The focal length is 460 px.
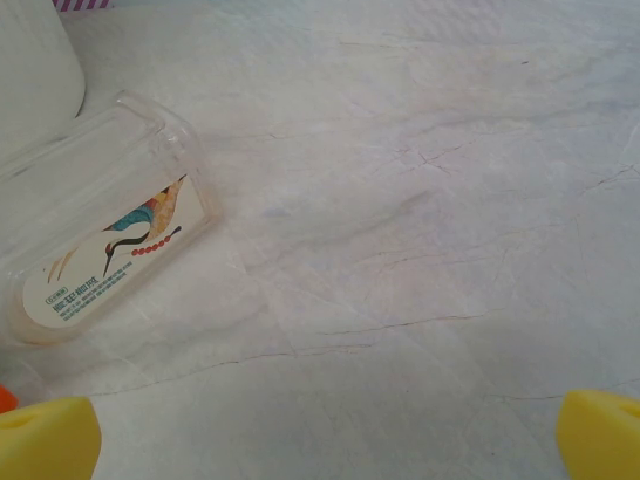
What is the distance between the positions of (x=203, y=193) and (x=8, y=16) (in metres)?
0.144

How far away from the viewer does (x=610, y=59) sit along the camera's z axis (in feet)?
0.934

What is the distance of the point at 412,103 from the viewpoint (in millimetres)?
272

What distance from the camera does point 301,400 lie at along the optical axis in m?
0.165

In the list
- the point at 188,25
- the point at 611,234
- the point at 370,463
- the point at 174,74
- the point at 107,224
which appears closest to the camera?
the point at 370,463

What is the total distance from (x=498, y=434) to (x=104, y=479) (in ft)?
0.435

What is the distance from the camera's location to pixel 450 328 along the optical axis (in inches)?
7.00

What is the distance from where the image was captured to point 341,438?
0.509 feet

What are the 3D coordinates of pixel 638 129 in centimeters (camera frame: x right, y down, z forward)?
(16.8, -5.8, 24.1)

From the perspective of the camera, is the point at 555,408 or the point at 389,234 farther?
the point at 389,234

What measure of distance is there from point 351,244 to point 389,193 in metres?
0.037

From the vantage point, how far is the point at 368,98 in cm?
27.9

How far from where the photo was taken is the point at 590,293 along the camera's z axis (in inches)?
7.16

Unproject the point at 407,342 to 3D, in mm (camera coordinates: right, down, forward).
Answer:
(33, 39, 176)

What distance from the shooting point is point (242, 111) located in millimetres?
282

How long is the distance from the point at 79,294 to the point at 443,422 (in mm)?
141

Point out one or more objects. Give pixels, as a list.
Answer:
- clear flat-sided bottle [89,242]

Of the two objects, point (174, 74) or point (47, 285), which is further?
point (174, 74)
